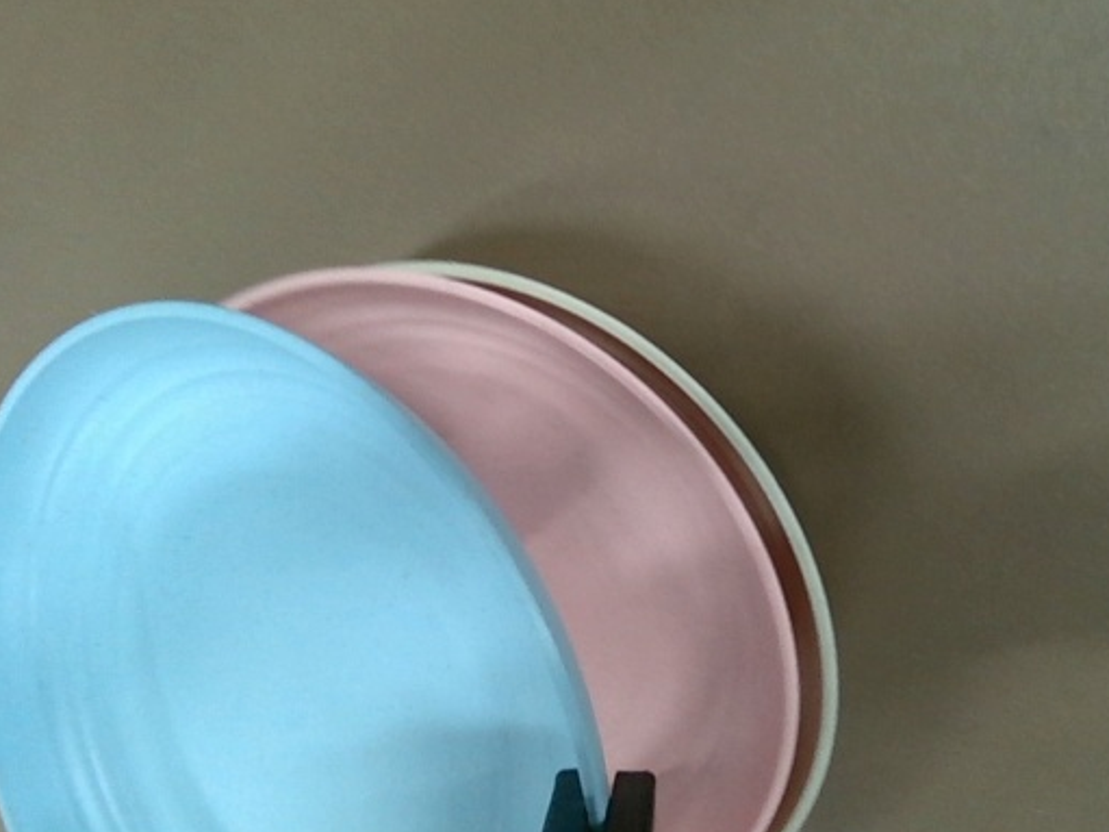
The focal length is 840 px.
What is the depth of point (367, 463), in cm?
17.7
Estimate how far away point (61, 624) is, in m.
0.218
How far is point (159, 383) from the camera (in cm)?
18.1
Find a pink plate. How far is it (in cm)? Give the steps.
Pixel: (639, 531)
Edge pixels: (385, 270), (789, 781)
Apparent span = sqrt((789 - 385)^2 + (781 - 270)^2) = 651 px
Real span ≈ 16.0 cm
Distance = focal length * real span / apparent span = 840 * 16.0 / 651 = 20.6 cm
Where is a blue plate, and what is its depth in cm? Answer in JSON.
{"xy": [272, 670], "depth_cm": 20.9}
